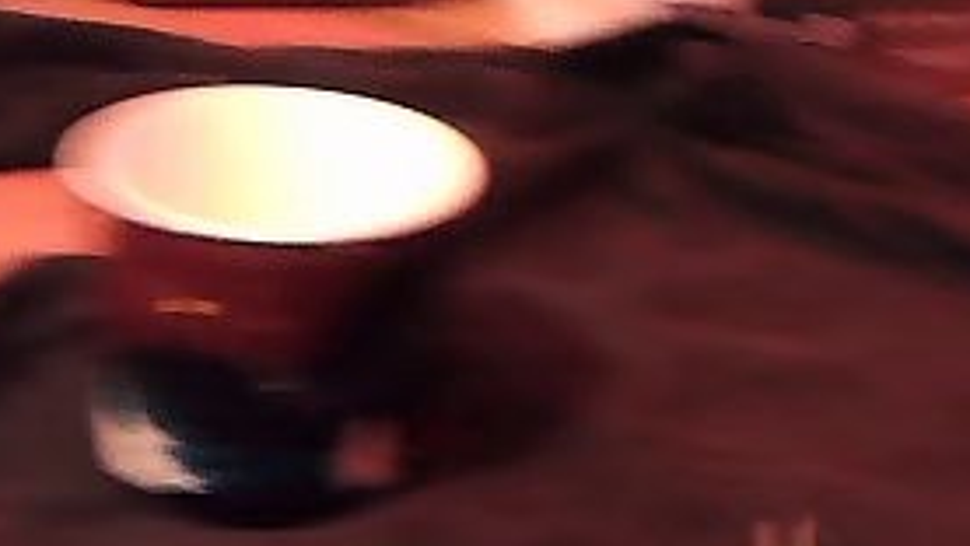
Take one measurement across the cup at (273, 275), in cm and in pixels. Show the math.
Physical span ≈ 10.5 cm
Endpoints: (273, 89), (273, 519)
Span in the image = 519 − 89 = 430 px
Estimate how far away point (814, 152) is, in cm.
54.6
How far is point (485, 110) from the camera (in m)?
0.553
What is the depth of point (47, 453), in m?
0.365
